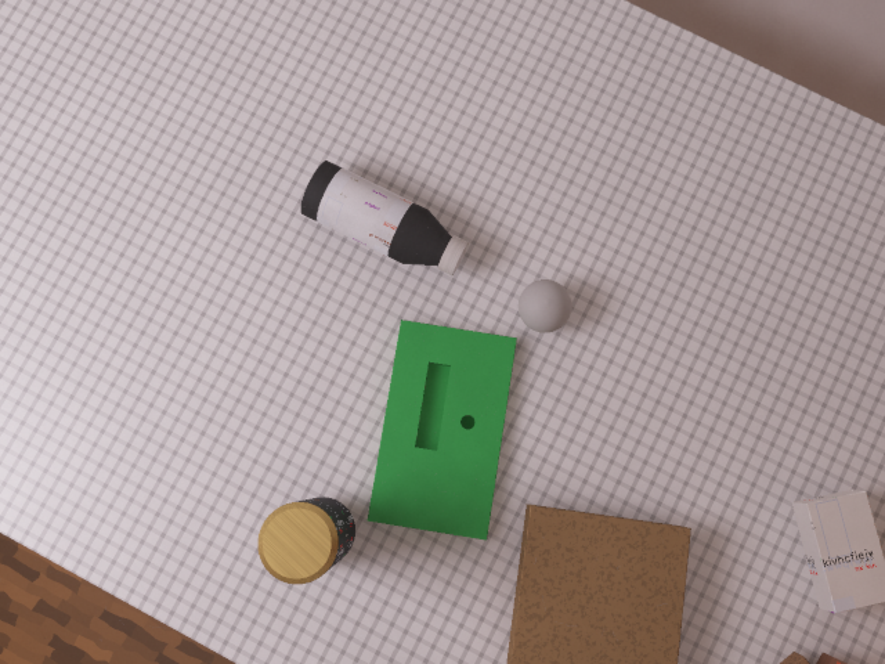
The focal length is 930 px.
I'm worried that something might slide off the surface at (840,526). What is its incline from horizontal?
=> 0°
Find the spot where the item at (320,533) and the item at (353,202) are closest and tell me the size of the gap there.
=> 19.4 centimeters
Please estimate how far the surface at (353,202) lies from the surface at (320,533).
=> 26.3 centimeters
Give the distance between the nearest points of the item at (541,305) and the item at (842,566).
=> 22.9 centimeters
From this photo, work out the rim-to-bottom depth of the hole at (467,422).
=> 1.1 centimeters
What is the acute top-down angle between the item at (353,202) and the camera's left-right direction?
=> 27°
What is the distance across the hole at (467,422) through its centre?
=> 1.2 centimeters
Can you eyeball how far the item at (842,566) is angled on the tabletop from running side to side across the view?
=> 78°
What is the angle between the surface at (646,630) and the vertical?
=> 90°
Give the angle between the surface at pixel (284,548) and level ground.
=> 0°
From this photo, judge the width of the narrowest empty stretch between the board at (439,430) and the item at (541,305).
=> 1.3 centimeters
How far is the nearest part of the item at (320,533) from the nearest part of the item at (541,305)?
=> 20.3 centimeters
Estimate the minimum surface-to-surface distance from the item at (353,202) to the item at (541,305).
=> 5.6 centimeters
